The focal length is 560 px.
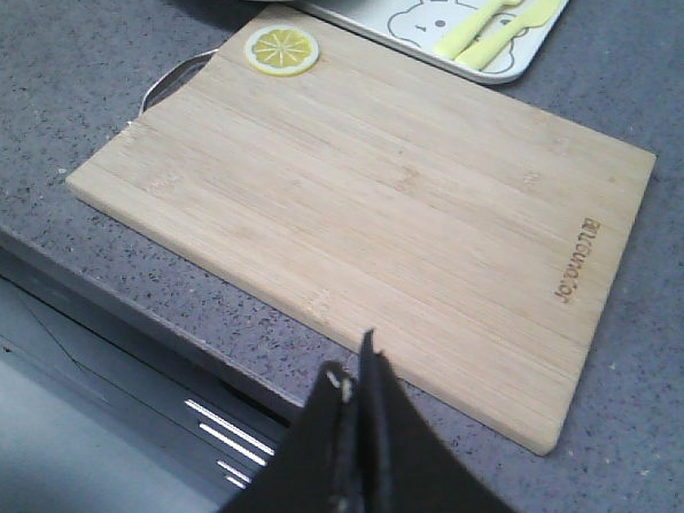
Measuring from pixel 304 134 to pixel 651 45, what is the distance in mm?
332

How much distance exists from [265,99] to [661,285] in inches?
11.72

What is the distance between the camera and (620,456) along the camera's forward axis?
303 millimetres

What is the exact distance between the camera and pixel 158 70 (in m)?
0.439

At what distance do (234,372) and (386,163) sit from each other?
17.1cm

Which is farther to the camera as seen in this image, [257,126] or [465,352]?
[257,126]

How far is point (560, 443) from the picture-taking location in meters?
0.305

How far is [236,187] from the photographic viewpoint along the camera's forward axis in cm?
37.0

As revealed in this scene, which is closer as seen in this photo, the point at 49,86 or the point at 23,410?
the point at 49,86

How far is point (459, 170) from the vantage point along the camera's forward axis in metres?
0.388

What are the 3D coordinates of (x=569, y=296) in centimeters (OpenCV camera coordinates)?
(13.5, 2.4, 33.6)

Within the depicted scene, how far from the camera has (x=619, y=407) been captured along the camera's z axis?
0.318m

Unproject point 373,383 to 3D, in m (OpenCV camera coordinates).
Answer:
(0.006, 0.022, 0.100)

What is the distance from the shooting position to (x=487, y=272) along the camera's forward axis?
0.343m

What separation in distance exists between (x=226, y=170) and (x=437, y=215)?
0.143 m

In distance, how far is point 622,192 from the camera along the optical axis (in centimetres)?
38.3

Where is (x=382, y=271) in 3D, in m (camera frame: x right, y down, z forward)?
(0.025, 0.009, 0.341)

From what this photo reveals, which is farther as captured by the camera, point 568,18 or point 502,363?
point 568,18

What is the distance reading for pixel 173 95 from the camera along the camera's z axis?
1.350 ft

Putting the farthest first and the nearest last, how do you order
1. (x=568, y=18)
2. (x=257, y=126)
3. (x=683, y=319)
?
(x=568, y=18) > (x=257, y=126) > (x=683, y=319)

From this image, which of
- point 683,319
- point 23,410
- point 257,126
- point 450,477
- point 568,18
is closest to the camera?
point 450,477

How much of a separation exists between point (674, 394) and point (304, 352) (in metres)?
0.211

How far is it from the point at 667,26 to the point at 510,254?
1.080 feet
